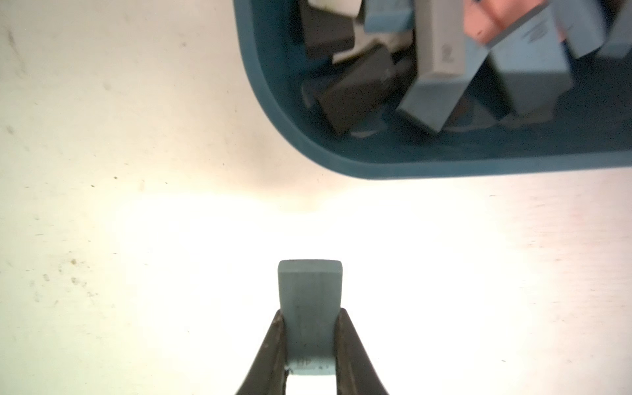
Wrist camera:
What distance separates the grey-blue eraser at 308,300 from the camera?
Close to 83 millimetres.

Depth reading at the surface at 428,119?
119 millimetres or so.

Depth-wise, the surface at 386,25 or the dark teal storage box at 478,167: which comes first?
The dark teal storage box at 478,167 is closer.

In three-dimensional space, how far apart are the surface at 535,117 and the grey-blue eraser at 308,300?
I'd say 166 millimetres.

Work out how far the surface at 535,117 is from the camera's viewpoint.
I'd estimate 134 millimetres.

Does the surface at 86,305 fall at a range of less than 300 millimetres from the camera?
yes

